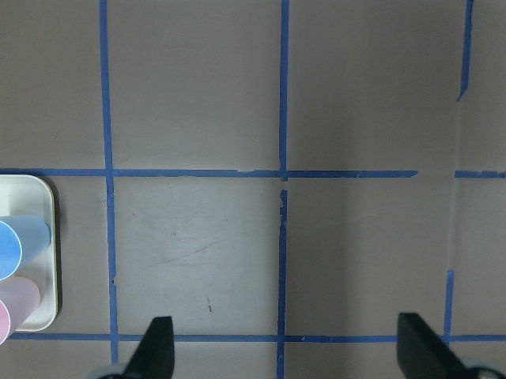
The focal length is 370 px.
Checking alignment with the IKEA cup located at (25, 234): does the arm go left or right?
I'd say left.
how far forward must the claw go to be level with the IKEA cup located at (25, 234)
I'd say 28.3 centimetres.
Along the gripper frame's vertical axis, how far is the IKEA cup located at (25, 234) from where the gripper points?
It's 2.9 centimetres down in the gripper's frame.
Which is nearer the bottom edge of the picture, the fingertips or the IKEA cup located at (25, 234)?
The fingertips are nearer the bottom of the picture than the IKEA cup located at (25, 234).
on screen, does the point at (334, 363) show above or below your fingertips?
In the camera image, the point at (334, 363) is below the fingertips.
